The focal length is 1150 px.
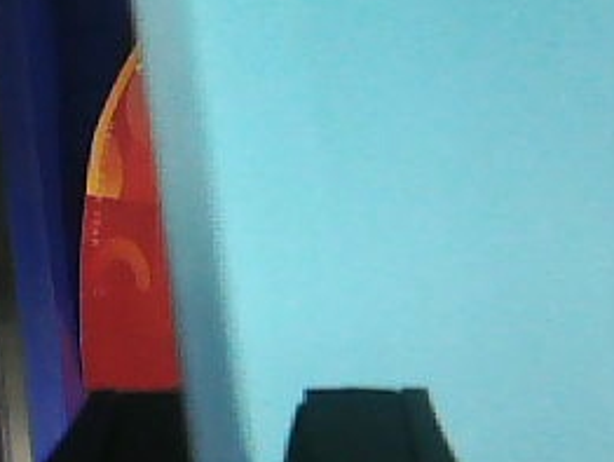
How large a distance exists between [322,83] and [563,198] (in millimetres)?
46

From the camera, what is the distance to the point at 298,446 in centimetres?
9.9

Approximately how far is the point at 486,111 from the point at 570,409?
5.2 cm

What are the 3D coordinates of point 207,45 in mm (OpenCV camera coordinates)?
(-18, -33, 204)

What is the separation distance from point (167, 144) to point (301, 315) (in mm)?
90

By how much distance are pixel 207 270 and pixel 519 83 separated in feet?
0.320

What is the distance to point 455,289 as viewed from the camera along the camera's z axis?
0.661 ft

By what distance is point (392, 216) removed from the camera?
0.660 feet

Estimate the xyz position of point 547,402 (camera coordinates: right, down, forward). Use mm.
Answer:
(40, 29, 202)

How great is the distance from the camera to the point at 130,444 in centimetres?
9.8

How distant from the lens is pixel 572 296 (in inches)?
8.02

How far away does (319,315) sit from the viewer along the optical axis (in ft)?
0.652

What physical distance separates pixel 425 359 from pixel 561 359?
0.076 feet

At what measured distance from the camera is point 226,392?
0.093 metres

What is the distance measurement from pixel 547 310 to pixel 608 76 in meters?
0.043

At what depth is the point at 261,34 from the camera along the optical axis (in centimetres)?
20.4

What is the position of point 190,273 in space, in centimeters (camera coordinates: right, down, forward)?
(-1.2, 0.4, 11.7)

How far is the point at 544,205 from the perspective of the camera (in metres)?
0.204
